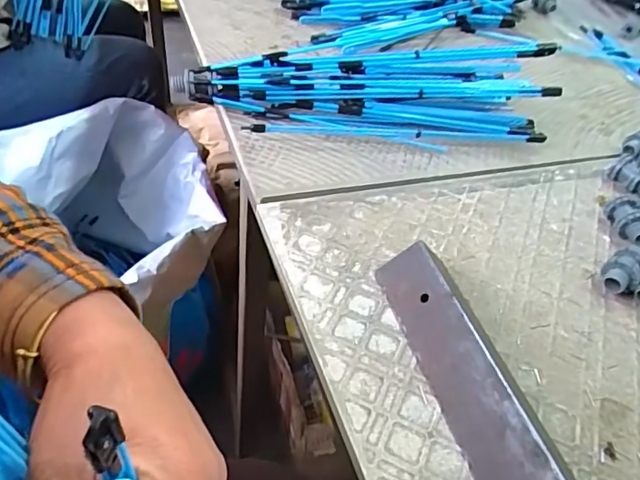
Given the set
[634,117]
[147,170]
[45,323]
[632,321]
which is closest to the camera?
[45,323]

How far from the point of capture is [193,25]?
57.7cm

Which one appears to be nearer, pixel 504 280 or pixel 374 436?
pixel 374 436

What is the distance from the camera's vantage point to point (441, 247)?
368 millimetres

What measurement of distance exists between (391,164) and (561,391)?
213mm

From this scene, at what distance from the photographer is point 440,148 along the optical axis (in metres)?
0.45

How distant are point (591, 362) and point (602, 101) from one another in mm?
360

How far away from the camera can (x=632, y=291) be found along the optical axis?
0.35 meters

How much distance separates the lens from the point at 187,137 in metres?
0.99

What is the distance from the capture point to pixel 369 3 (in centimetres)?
61.0

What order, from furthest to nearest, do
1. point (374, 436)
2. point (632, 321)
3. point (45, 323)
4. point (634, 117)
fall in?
point (634, 117) > point (632, 321) > point (374, 436) > point (45, 323)

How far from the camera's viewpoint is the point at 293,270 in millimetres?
339

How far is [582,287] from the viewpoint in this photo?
35.7 cm

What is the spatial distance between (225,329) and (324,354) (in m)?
0.59

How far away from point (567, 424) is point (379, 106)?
0.930ft

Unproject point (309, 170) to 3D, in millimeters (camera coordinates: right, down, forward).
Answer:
(-8, -54, 410)

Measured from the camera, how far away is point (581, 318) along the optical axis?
1.107 feet

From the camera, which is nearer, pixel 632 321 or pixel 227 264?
pixel 632 321

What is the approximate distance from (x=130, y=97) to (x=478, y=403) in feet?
2.79

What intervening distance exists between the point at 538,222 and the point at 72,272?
325 millimetres

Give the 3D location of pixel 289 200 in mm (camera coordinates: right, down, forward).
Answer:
(-22, -28, 384)

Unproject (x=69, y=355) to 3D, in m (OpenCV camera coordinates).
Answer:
(-0.099, 0.046, 0.211)

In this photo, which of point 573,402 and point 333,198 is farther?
point 333,198
